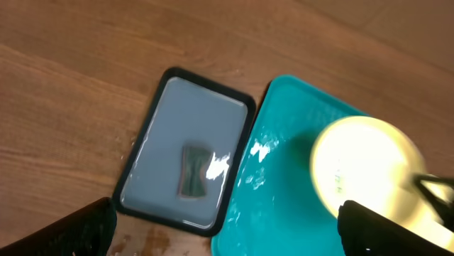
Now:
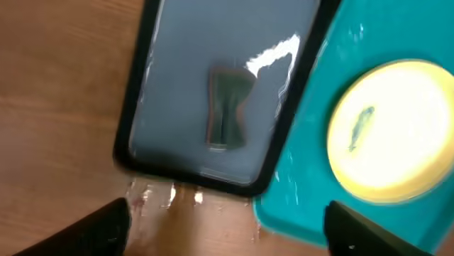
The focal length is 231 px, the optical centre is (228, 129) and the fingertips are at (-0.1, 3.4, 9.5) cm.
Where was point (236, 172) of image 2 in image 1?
[199, 217]
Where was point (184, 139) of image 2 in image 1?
[163, 191]
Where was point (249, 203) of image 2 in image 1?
[208, 245]
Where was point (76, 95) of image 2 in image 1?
[89, 158]
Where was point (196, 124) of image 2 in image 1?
[171, 181]
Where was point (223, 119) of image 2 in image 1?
[191, 177]
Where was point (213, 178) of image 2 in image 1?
[182, 222]
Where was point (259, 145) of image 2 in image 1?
[215, 196]
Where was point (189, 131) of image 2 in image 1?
[166, 186]
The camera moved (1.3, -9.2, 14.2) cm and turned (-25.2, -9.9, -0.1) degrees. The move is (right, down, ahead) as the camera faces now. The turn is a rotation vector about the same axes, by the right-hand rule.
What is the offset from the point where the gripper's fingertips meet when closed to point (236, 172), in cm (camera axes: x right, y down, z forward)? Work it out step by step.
In image 1: (199, 217)
Lens distortion: small
Without the rotation = (199, 217) rotated by (25.2, 9.9, 0.1) degrees = (240, 111)
Disparity in y = 111 - 172 = -61 px
Pixels from centre = 111 - 129 = -18 px
Depth = (focal length · move down - pixels from centre · move ahead) / disparity = (231 · (-9.2) - (-18) · 14.2) / (-61) = (-2125.2 - (-255.6)) / (-61) = -1869.6 / (-61) = 30.6 cm
Right of the camera = (x - centre x) · depth / focal length = (236 - 228) · 30.6 / 231 = 1.1 cm
Down from the camera = (y - centre y) · depth / focal length = (172 - 129) · 30.6 / 231 = 5.7 cm
Offset = (right, down, depth) - fingertips = (1.1, 5.7, 30.6) - (-0.1, 3.4, 9.5) = (1.2, 2.3, 21.1) cm
Between the fingers? no
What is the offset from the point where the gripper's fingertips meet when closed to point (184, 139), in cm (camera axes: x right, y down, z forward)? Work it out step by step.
In image 1: (163, 191)
Lens distortion: small
Without the rotation = (163, 191) rotated by (25.2, 9.9, 0.1) degrees = (206, 87)
Disparity in y = 87 - 139 = -52 px
Pixels from centre = 87 - 129 = -42 px
Depth = (focal length · move down - pixels from centre · move ahead) / disparity = (231 · (-9.2) - (-42) · 14.2) / (-52) = (-2125.2 - (-596.4)) / (-52) = -1528.8 / (-52) = 29.4 cm
Right of the camera = (x - centre x) · depth / focal length = (184 - 228) · 29.4 / 231 = -5.6 cm
Down from the camera = (y - centre y) · depth / focal length = (139 - 129) · 29.4 / 231 = 1.3 cm
Offset = (right, down, depth) - fingertips = (-5.6, 1.3, 29.4) - (-0.1, 3.4, 9.5) = (-5.5, -2.1, 19.9) cm
Between the fingers? no
